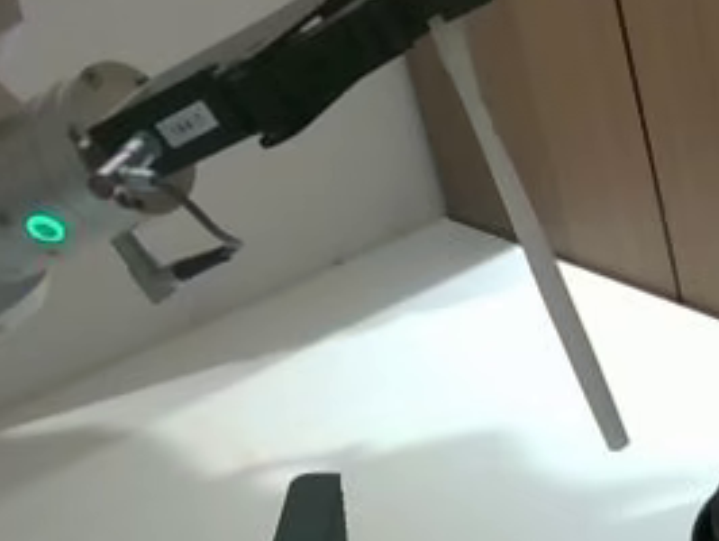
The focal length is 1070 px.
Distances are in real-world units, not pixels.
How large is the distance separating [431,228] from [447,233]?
26mm

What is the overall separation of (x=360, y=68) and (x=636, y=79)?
41.6 centimetres

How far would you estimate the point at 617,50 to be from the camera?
68.3 centimetres

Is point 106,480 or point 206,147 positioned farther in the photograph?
point 106,480

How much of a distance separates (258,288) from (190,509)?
13.65 inches

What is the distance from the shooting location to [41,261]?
40.2cm

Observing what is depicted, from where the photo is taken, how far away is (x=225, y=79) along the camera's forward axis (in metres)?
0.306

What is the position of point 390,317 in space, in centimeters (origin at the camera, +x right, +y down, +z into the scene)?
(2.7, 3.8, 86.4)

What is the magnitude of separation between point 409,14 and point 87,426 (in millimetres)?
627

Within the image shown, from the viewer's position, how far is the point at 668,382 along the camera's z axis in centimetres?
63.6

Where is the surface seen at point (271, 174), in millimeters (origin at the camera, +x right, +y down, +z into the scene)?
(-77, -87, 981)

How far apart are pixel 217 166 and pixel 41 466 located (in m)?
0.297

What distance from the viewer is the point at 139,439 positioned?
0.805 metres

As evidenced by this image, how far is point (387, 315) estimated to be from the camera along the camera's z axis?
87.2cm

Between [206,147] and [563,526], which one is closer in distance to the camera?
[206,147]

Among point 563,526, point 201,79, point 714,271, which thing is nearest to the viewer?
point 201,79

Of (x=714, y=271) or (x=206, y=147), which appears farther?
(x=714, y=271)

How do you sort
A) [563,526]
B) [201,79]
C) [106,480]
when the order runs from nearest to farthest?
[201,79] < [563,526] < [106,480]

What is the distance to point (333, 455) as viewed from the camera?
68.6 centimetres

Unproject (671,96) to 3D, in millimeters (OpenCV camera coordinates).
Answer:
(196, -110, 650)

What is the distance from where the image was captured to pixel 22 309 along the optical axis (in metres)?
0.440

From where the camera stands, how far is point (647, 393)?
634 mm

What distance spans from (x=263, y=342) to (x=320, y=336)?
0.178ft
